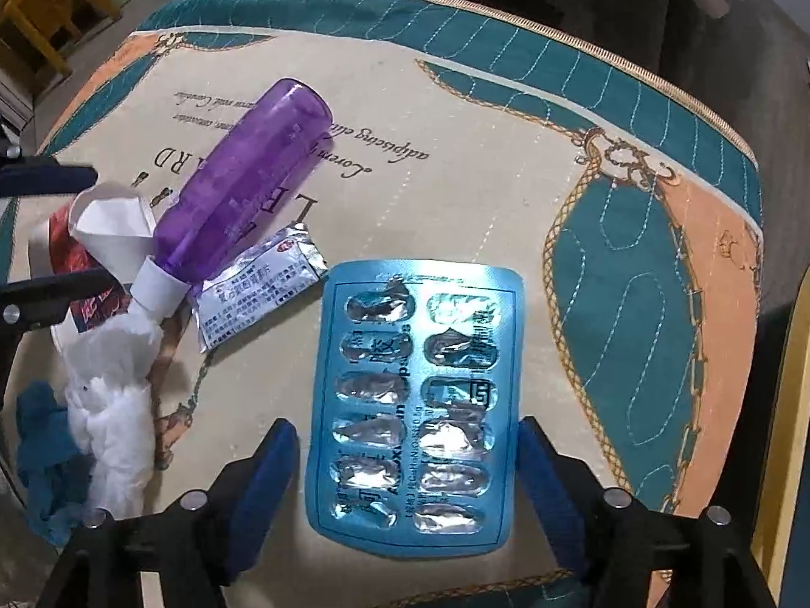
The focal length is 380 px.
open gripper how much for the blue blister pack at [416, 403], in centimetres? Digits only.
6.6
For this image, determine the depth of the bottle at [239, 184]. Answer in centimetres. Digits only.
12.3
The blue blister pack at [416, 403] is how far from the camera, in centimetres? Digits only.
11.4
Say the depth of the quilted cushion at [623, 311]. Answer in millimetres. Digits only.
124
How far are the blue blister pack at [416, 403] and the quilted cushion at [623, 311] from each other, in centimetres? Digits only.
8.4
